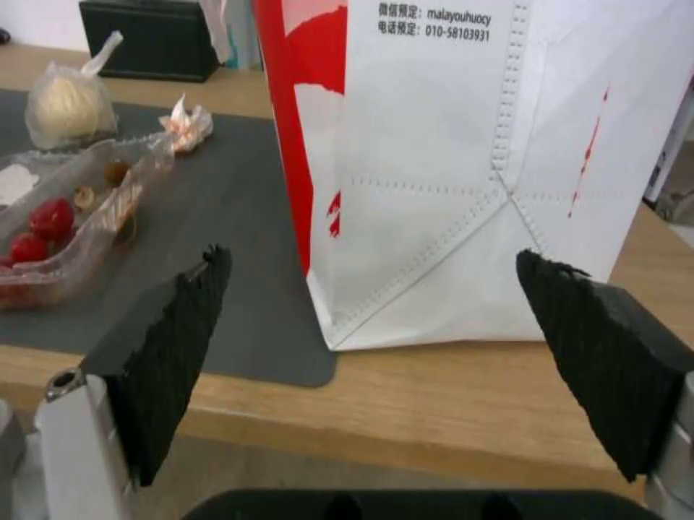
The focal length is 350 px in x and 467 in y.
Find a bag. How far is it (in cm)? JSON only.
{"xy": [463, 165], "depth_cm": 20.4}
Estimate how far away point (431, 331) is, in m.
0.247
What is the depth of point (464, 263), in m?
0.225
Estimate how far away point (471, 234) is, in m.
0.218
